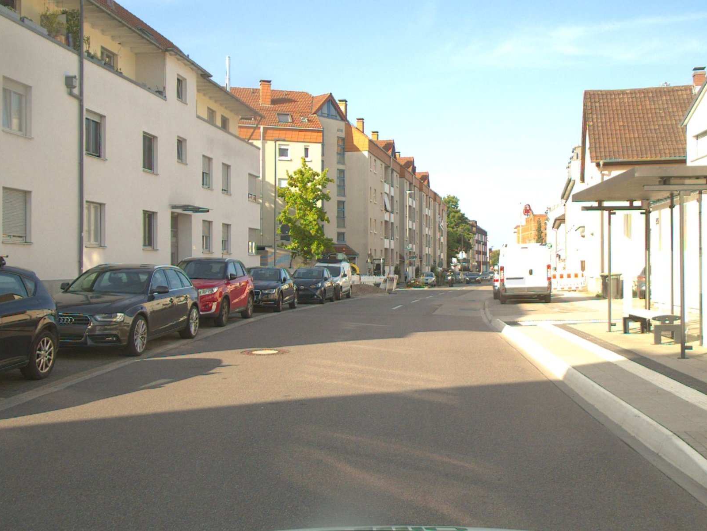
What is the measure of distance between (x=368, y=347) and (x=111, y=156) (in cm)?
1469

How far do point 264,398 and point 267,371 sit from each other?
218cm

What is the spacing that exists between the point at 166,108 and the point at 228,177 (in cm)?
734

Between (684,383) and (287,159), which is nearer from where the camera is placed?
(684,383)

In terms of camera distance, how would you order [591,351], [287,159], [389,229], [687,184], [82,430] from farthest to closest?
[389,229] → [287,159] → [591,351] → [687,184] → [82,430]

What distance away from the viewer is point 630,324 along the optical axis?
528 inches

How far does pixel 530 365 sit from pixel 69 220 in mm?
15738

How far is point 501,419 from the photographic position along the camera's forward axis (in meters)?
6.96

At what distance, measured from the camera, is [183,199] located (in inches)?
1166

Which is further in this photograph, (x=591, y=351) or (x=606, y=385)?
(x=591, y=351)

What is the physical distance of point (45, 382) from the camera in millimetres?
9258

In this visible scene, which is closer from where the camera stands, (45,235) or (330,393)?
(330,393)

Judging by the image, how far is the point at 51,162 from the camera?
20660 millimetres

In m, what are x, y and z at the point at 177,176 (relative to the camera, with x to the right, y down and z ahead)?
(-7.10, -3.40, 28.98)

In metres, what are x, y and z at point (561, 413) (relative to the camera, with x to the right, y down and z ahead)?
(2.16, 1.46, 7.34)

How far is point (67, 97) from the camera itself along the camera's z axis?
70.6 feet

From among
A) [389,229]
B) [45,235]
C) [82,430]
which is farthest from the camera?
[389,229]

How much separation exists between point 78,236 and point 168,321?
33.8 feet

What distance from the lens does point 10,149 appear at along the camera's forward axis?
18936mm

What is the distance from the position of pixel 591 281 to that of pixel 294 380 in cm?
3046

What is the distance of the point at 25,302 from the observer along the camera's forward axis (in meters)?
9.04

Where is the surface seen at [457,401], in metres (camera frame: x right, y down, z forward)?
(1.17, 1.45, 8.00)

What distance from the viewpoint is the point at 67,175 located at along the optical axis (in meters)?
21.5
